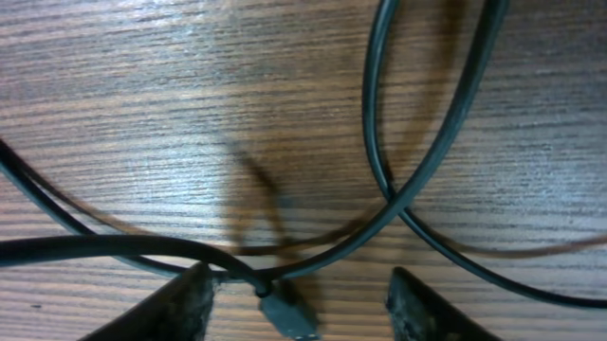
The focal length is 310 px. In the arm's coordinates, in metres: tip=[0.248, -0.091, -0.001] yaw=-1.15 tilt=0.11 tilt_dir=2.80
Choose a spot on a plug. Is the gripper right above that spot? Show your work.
Plug: pixel (285, 309)
Spot straight below the gripper: (303, 258)
Error right in the picture ≈ -0.005 m
Error up in the picture ≈ -0.022 m
Picture right, in the arm's axes = (cos(yaw), sin(yaw)) = (cos(-1.15), sin(-1.15)) = (0.408, -0.913)
Picture up, in the arm's axes = (-sin(yaw), cos(yaw)) = (0.913, 0.408)
Move = error right × picture right + error up × picture up = -0.005 × (0.408, -0.913) + (-0.022) × (0.913, 0.408) = (-0.022, -0.004) m
New position = tip + move = (0.248, -0.091) + (-0.022, -0.004) = (0.226, -0.095) m
Distance to move = √((-0.022)² + (-0.004)²) = 0.022 m
Lined up (within 0.02 m)? 0.022 ≥ 0.02, so no
